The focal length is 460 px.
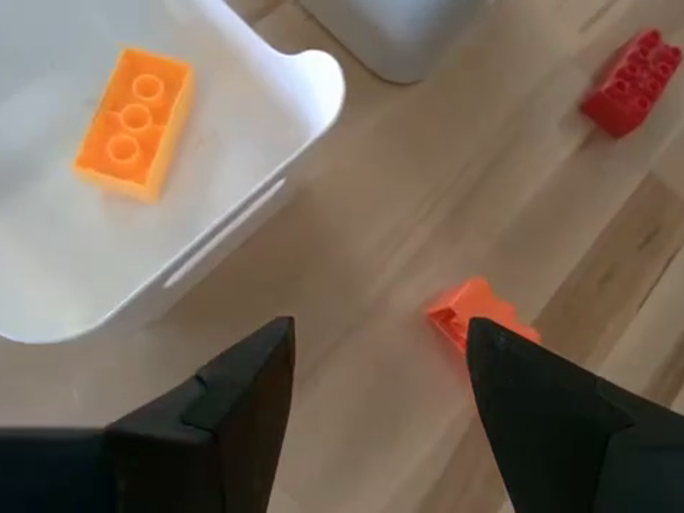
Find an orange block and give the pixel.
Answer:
(479, 314)

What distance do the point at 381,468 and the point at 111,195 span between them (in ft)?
0.59

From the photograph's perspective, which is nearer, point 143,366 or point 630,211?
point 143,366

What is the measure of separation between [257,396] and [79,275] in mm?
174

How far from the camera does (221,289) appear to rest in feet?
0.72

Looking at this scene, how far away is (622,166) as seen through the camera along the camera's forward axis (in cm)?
27.8

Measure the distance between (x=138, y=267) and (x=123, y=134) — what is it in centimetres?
5.9

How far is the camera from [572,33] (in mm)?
295

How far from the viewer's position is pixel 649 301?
25.9 centimetres

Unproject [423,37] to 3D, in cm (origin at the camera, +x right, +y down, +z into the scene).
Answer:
(3.9, -10.3, 21.8)

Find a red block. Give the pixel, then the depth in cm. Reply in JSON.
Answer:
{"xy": [630, 81], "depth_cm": 27.1}

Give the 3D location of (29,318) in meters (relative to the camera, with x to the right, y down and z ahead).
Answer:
(-0.137, 0.027, 0.201)

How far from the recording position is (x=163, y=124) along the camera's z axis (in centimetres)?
21.2

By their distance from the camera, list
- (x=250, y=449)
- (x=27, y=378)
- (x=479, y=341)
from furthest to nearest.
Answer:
(x=27, y=378) → (x=479, y=341) → (x=250, y=449)

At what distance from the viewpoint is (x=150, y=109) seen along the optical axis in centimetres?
21.0

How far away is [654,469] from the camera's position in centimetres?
5.2

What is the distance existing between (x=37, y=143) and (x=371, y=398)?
199mm

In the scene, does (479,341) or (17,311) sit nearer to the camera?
(479,341)

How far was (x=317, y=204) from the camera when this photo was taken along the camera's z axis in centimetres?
23.8
